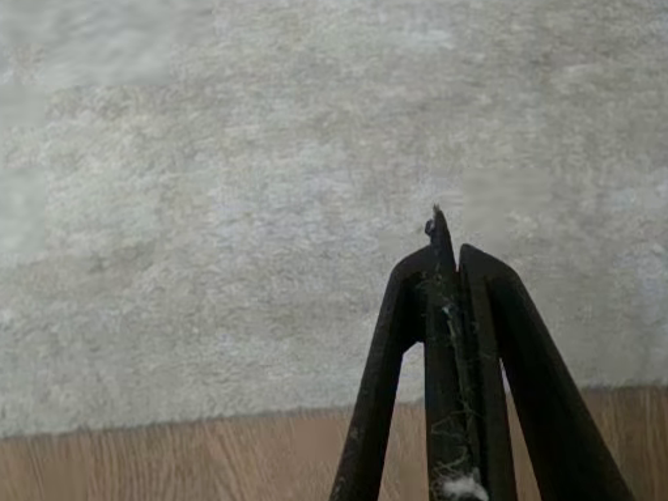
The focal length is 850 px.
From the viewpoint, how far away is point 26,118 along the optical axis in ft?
1.58

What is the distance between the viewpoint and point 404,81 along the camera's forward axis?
45.6 centimetres

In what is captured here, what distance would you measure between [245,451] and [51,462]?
0.13 meters

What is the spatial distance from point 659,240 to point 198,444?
1.021 feet

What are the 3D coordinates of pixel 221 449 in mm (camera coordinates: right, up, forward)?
(-72, -130, 549)

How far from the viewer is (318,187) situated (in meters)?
0.48

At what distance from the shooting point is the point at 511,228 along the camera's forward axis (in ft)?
1.56

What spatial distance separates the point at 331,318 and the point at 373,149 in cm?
10.4

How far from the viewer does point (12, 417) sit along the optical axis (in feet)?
1.80

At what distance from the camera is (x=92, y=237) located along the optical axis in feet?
1.64

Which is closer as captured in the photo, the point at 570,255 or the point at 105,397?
the point at 570,255

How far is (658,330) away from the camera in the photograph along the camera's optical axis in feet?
1.58

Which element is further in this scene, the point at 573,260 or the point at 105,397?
the point at 105,397

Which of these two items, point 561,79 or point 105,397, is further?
point 105,397

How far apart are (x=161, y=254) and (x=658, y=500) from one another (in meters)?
0.35

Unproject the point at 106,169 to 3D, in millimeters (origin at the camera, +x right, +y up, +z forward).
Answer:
(-126, 44, 486)

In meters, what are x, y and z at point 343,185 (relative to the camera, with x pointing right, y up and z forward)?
(0.006, 0.035, 0.477)

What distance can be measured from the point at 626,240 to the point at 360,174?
0.15m

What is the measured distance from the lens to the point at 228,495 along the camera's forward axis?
0.56 metres

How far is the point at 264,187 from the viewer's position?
0.48m

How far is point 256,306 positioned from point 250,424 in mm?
86
